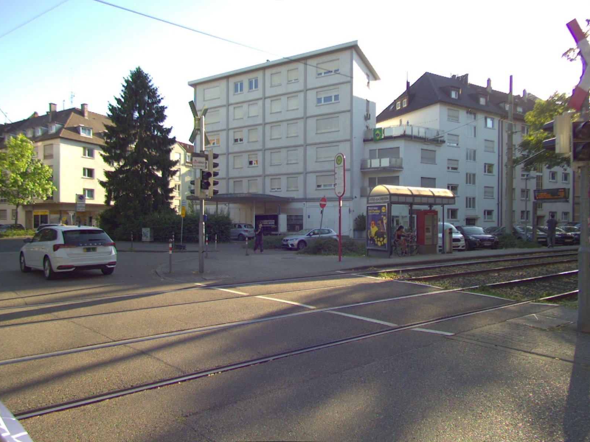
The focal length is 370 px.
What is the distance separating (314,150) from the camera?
3915 cm

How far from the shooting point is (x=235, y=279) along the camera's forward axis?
10.0 m

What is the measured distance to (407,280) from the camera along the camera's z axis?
33.5 feet

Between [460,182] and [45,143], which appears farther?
[45,143]

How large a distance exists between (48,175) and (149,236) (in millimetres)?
24656

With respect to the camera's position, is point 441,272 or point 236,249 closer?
point 441,272

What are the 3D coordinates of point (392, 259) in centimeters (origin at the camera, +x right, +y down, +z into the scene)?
(384, 149, 1467)

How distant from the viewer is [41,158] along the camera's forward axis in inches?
1898

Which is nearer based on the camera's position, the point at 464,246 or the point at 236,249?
the point at 464,246

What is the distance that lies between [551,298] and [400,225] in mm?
8940

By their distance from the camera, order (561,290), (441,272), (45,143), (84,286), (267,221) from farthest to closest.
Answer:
1. (45,143)
2. (267,221)
3. (441,272)
4. (561,290)
5. (84,286)

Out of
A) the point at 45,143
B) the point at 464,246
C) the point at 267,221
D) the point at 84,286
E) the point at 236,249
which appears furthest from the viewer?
the point at 45,143

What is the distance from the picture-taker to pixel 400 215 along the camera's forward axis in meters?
17.0

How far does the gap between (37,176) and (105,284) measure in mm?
43086

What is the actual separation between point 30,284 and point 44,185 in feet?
137

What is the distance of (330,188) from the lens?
126ft

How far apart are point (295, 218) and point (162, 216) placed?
15894mm

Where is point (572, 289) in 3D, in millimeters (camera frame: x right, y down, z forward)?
(7215, 1738, 9876)

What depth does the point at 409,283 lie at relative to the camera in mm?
9239

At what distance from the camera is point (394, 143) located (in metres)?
39.1

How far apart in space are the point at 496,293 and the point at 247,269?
7.24m

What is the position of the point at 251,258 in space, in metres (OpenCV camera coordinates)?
(-2.00, 1.69, 16.89)

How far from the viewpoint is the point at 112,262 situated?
396 inches
